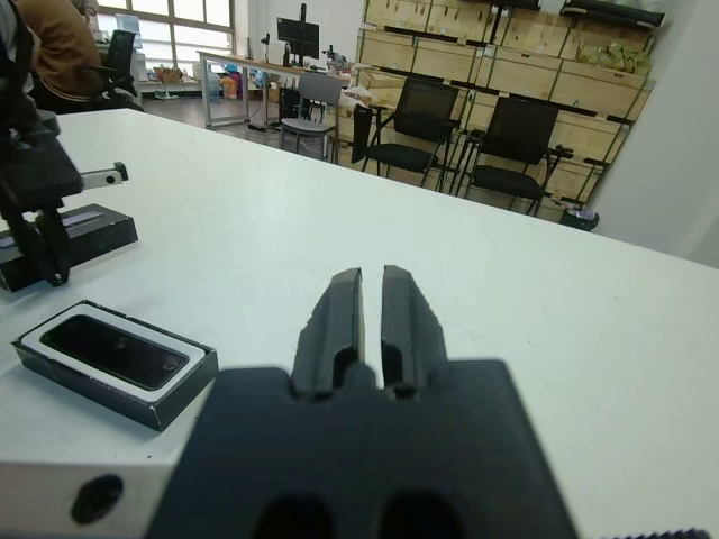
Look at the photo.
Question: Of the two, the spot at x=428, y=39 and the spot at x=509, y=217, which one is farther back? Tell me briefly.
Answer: The spot at x=428, y=39, by depth.

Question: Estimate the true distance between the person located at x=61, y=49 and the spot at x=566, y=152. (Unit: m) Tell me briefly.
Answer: 3.1 metres or so.

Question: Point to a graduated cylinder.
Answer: I don't see a graduated cylinder.

